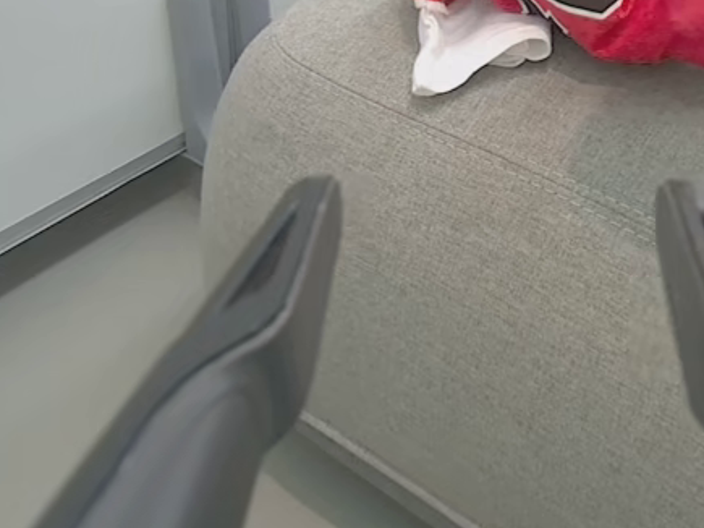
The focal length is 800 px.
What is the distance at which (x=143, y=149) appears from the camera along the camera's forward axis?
739 millimetres

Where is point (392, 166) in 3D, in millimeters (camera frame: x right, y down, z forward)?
(20, -46, 367)

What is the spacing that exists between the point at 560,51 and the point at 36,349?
0.49 meters

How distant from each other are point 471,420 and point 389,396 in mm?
52

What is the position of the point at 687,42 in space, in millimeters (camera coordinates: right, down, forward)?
(147, -96, 319)

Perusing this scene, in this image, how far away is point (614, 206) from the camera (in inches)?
12.56

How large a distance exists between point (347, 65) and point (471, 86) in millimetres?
68

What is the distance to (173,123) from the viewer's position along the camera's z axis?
75.1cm

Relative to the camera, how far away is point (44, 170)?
2.186 ft

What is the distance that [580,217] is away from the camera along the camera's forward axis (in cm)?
32.4

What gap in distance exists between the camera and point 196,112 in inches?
29.34

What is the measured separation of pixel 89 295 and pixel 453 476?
40.8 centimetres

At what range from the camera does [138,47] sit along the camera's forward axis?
677 millimetres

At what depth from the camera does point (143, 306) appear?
709 mm

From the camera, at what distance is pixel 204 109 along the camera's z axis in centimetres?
74.6

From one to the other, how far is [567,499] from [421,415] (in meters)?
0.08

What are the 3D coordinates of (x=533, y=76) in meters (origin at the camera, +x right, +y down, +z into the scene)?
(0.085, -0.088, 0.357)

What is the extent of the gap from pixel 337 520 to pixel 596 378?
29.5 cm
